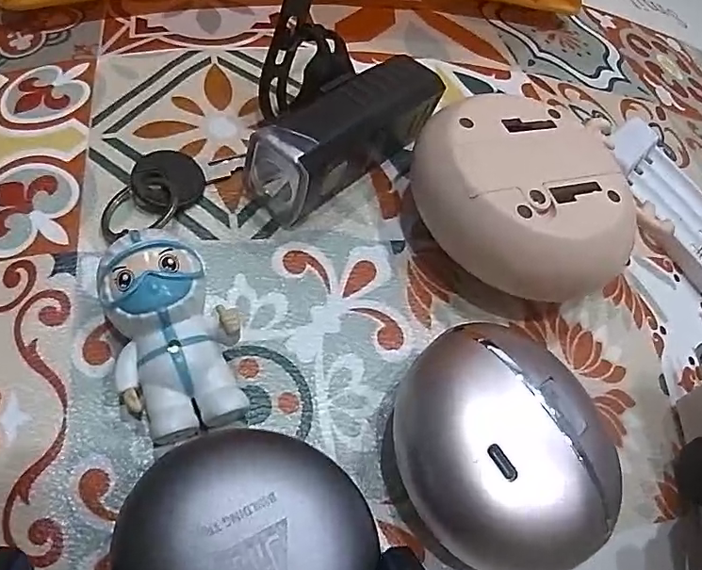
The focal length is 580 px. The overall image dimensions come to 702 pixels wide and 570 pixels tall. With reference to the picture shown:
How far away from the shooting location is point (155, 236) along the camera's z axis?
5.14 inches

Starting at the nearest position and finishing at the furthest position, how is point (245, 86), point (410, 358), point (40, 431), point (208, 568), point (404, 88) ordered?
point (208, 568)
point (40, 431)
point (410, 358)
point (404, 88)
point (245, 86)

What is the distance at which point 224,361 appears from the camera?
0.427 ft

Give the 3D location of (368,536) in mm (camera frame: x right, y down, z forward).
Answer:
(5, 49, 108)

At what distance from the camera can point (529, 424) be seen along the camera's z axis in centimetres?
12.0

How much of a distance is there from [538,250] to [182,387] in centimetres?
9.7

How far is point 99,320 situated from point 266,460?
0.218ft

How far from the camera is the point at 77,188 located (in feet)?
0.545

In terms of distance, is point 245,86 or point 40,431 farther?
point 245,86

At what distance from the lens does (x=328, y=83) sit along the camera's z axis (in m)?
0.174

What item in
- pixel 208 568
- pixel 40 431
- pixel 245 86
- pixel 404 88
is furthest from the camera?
pixel 245 86

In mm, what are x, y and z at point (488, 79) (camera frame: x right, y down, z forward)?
(64, -92, 242)

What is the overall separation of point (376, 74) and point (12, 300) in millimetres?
129

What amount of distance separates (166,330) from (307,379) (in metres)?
0.040

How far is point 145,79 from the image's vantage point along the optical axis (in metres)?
0.201

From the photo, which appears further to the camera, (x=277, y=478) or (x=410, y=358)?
(x=410, y=358)

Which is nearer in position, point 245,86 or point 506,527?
point 506,527

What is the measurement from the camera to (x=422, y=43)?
0.247 m

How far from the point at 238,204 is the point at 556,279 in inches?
3.70

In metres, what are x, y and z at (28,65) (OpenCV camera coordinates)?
(-0.122, -0.097, 0.199)

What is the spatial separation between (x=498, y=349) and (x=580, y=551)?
0.049 metres

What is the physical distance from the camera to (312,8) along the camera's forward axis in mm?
248

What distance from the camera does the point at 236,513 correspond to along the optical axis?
10.0cm
